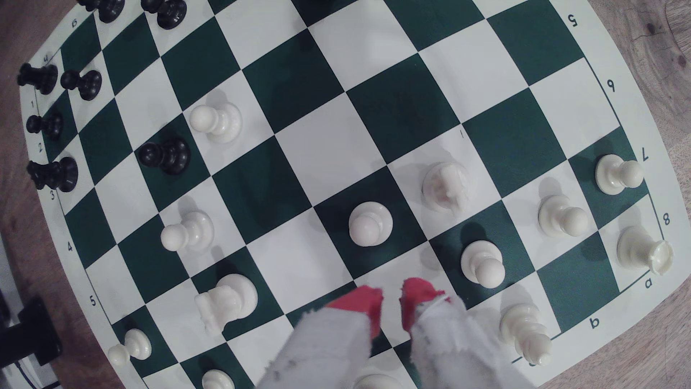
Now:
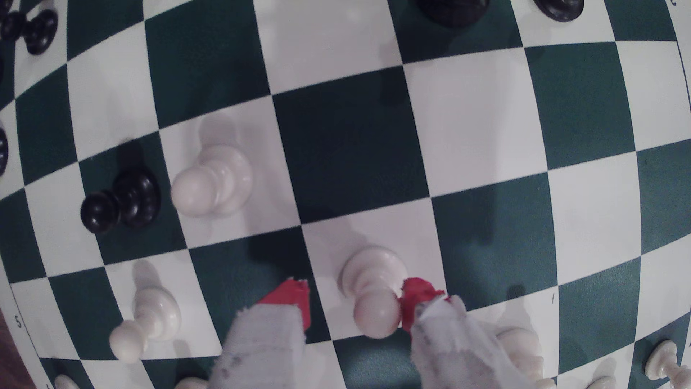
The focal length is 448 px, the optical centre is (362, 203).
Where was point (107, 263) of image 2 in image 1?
[160, 209]
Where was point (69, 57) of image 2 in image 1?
[116, 94]
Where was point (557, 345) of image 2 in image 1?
[483, 175]
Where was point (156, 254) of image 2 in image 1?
[192, 188]
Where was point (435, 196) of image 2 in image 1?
[347, 93]
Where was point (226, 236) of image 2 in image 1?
[233, 160]
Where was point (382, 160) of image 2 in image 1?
[309, 83]
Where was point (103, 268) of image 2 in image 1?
[158, 215]
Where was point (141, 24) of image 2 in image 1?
[159, 59]
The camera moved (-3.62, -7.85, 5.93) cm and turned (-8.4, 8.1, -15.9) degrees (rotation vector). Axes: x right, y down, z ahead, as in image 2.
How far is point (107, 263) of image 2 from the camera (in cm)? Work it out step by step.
Match in image 1: (160, 209)
Lens distortion: too large to triangulate
Depth by eye ~ 12.9 cm
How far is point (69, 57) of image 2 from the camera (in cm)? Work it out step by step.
Match in image 1: (116, 94)
Lens distortion: too large to triangulate
Depth by eye ~ 11.5 cm
